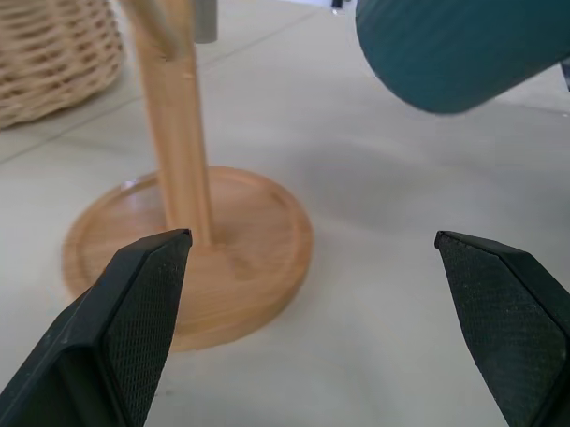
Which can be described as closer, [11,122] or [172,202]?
[172,202]

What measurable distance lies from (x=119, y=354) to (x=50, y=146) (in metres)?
0.28

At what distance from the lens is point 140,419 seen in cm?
6.8

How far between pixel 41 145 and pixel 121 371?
28.2 cm

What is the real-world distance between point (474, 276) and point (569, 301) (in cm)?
2.1

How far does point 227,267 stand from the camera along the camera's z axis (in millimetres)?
186

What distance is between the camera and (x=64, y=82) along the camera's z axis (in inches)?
11.56

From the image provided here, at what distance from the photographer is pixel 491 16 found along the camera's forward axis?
109 millimetres

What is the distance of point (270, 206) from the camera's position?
0.725 ft

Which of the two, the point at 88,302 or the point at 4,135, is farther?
the point at 4,135

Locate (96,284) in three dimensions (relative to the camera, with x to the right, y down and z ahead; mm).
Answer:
(-34, 13, 67)

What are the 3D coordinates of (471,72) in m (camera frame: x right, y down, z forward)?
(0.066, -0.050, 0.130)

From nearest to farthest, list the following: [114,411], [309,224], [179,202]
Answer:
1. [114,411]
2. [179,202]
3. [309,224]

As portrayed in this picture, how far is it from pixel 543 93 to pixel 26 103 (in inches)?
20.08

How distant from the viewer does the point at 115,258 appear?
75 millimetres

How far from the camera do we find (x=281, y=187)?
0.762 feet

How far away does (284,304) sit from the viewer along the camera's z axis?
0.18 m

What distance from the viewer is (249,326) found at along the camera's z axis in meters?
0.17

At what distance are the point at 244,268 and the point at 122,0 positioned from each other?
0.13 meters

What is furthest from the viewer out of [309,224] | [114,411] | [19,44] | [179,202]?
[19,44]

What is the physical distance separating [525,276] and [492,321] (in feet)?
0.04

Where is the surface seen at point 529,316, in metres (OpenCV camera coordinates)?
(0.044, 0.019, 0.066)

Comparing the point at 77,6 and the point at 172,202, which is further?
the point at 77,6
